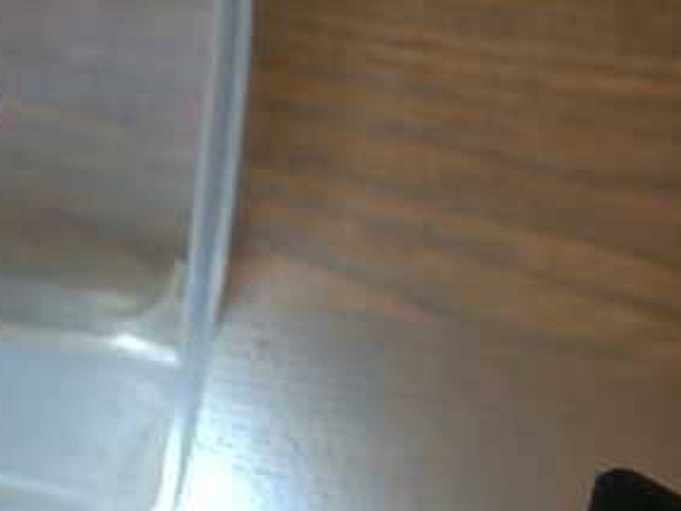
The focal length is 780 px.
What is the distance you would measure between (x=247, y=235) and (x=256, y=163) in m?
0.024

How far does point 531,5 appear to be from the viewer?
0.244 m

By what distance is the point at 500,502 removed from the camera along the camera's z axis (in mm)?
275

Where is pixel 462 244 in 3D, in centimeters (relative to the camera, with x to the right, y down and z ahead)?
(3.7, -0.3, 25.8)

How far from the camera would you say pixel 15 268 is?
0.258 m

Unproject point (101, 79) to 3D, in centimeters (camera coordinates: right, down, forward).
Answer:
(-7.9, -5.8, 24.7)

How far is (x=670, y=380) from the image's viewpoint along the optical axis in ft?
0.875

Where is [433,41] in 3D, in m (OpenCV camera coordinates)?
(0.027, -0.066, 0.246)

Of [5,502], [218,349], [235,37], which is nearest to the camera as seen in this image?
[5,502]

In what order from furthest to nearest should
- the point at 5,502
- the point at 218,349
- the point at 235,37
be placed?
the point at 218,349, the point at 235,37, the point at 5,502

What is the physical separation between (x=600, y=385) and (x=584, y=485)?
3.5 centimetres

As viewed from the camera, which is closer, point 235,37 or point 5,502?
point 5,502

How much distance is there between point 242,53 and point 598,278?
0.435 feet

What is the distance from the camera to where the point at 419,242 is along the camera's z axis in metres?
0.258

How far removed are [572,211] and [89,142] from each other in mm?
156

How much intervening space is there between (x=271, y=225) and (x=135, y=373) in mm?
72

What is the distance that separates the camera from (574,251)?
0.259 meters

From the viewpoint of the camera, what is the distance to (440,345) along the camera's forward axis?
0.264 m

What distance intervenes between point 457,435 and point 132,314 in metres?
0.117

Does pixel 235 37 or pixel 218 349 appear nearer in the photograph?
pixel 235 37

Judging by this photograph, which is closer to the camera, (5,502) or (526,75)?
(5,502)

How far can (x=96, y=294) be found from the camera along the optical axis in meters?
0.261

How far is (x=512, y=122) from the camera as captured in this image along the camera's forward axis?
0.823ft
